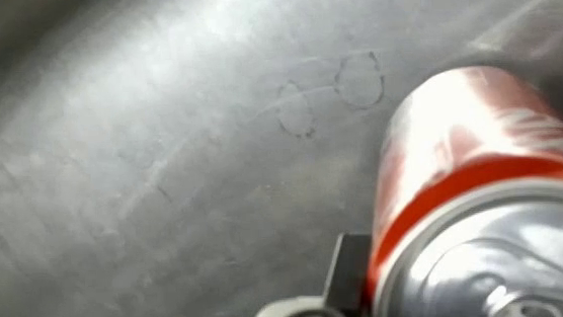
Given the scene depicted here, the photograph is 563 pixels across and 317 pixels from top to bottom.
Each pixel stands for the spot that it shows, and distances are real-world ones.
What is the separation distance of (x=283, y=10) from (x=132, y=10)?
0.046m

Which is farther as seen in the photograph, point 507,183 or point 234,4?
point 234,4

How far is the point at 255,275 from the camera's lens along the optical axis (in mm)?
243

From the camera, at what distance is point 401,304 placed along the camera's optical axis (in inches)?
5.27

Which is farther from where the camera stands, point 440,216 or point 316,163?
point 316,163

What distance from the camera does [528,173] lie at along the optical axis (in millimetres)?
128

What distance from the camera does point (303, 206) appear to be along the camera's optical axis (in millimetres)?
233

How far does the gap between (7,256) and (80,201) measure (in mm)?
32

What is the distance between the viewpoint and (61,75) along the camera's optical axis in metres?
0.241

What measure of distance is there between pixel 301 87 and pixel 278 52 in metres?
0.012

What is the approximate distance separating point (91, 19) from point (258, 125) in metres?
0.059

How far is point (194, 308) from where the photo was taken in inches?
9.89

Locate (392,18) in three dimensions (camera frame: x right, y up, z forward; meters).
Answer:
(0.032, 0.040, 0.213)

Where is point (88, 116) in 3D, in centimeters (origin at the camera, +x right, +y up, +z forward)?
(-6.0, 1.3, 24.3)

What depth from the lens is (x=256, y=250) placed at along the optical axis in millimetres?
241

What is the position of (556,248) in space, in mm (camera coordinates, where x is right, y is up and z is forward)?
(49, -16, 128)

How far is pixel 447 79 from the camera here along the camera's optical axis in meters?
0.202

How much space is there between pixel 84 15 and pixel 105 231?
6.9 cm

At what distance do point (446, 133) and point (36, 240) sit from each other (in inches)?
6.11

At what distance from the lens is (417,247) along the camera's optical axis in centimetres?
13.2
